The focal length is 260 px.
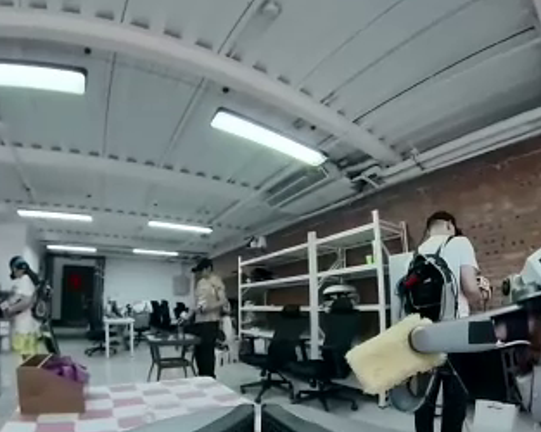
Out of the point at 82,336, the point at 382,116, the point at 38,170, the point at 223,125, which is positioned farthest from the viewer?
the point at 82,336

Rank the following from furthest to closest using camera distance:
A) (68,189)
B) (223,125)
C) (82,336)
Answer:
1. (82,336)
2. (68,189)
3. (223,125)

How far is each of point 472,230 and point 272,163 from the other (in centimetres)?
254.0

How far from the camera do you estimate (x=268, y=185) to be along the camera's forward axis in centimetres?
401.6

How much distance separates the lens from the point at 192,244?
604.4cm

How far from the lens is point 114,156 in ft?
10.24

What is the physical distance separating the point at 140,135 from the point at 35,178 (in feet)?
6.90

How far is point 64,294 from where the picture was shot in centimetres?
468.5

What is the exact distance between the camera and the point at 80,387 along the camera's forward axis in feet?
1.44

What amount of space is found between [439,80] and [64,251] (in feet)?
23.11

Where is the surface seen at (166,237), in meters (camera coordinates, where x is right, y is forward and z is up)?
(-2.380, 5.749, -0.440)

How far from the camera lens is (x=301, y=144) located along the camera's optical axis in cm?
251.7

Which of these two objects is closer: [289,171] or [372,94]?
[372,94]

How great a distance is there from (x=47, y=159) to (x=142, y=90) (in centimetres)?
168.0

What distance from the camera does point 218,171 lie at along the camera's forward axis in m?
3.77

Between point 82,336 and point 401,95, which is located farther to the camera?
point 82,336

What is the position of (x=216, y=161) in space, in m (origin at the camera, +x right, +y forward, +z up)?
(-0.704, 3.501, 0.739)

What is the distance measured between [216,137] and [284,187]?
1303 millimetres

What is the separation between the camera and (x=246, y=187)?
4.20 m

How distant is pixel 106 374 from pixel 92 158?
121.68 inches

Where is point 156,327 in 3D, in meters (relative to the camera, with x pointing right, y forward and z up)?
(-2.796, 5.580, -2.630)

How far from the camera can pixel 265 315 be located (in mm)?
4642
